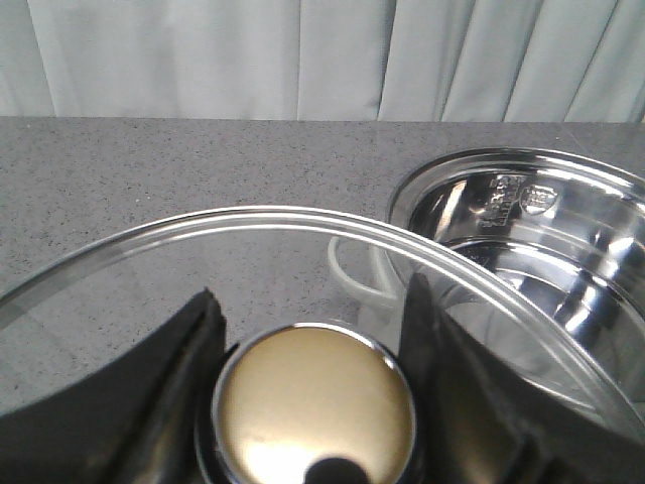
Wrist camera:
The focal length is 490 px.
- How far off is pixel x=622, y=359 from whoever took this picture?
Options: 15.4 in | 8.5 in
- 15.4 in
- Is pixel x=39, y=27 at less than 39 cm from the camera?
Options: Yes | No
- No
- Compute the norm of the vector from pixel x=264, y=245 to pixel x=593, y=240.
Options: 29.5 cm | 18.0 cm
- 29.5 cm
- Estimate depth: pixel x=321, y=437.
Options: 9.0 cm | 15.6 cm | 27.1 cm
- 9.0 cm
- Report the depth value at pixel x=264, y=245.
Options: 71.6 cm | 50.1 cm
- 50.1 cm
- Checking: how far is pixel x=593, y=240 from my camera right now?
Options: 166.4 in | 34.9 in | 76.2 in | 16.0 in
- 16.0 in
